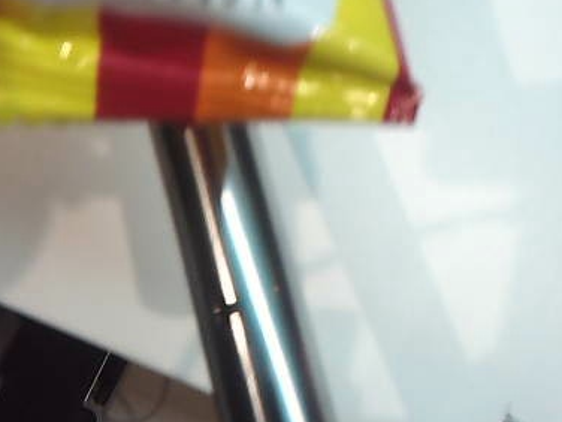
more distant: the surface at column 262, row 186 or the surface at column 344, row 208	the surface at column 344, row 208
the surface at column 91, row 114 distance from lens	3.1 inches
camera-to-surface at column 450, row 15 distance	6.6 inches
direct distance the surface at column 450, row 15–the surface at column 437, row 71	0.6 inches
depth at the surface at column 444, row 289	7.3 inches
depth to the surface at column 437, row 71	6.7 inches
